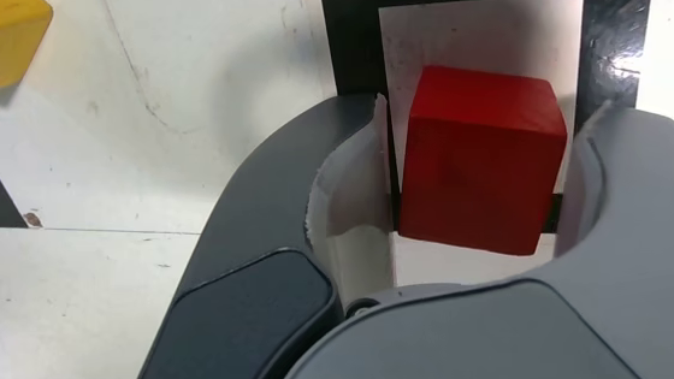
- Reading the scene right to left like a line of text, which comes first, the red cube at column 486, row 131 or the yellow cube at column 24, row 11?
- The red cube
- Numbering the items starting from the image's left edge, which gets number 1, the yellow cube at column 24, row 11 or the red cube at column 486, row 131?
- The yellow cube
- Ranked by vertical place in the image, with rank 1 nearest the top edge, which of the yellow cube at column 24, row 11 or the red cube at column 486, row 131 has the lower-numbered rank?
- The yellow cube
